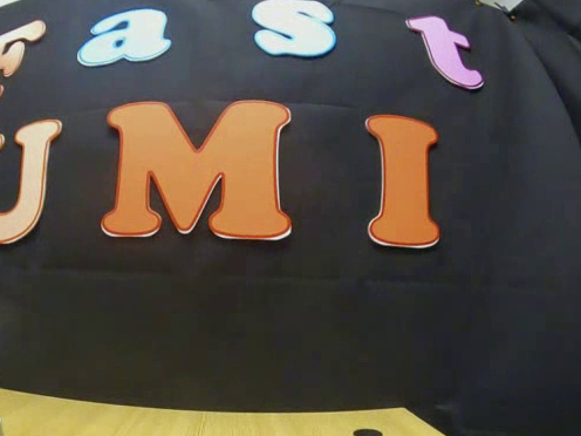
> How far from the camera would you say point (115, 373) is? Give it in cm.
That's 54.5 cm.
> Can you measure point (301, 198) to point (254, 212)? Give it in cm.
It's about 8.3 cm.
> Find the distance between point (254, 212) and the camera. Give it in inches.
Estimated at 24.2 in.
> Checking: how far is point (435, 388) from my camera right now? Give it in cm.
Roughly 61.3 cm from the viewpoint.
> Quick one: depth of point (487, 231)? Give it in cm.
Point (487, 231) sits about 66.4 cm away.
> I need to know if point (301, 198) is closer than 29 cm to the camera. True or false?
False
